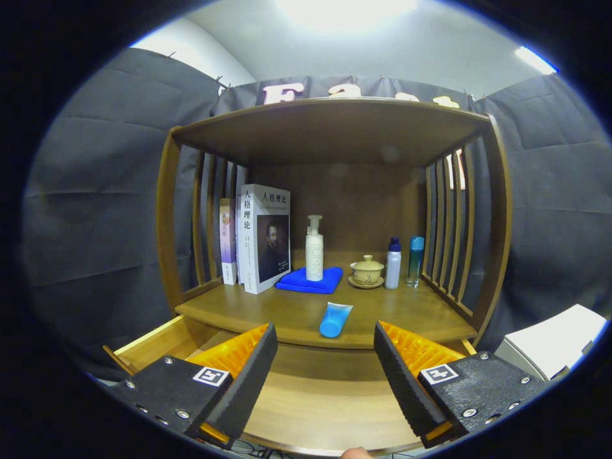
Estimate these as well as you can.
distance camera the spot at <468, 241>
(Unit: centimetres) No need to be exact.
28

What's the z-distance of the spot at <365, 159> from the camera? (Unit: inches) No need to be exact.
20

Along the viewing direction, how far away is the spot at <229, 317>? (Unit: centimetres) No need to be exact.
32

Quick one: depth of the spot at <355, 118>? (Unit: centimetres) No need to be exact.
28

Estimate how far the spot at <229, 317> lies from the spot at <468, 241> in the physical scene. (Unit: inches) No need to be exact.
17

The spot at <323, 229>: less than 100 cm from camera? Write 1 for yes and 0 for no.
1

